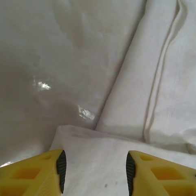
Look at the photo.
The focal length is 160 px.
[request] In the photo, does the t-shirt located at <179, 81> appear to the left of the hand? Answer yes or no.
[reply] No
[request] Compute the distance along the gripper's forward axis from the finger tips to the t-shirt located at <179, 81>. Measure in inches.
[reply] 3.0
